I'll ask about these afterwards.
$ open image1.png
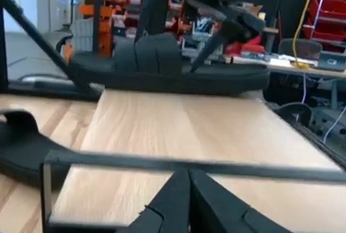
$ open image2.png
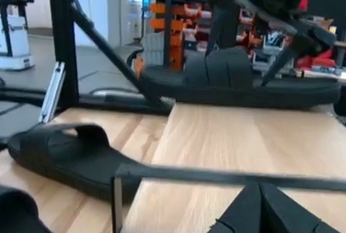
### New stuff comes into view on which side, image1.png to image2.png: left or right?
Left.

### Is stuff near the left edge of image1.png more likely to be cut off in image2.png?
No.

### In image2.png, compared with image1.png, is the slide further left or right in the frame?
Right.

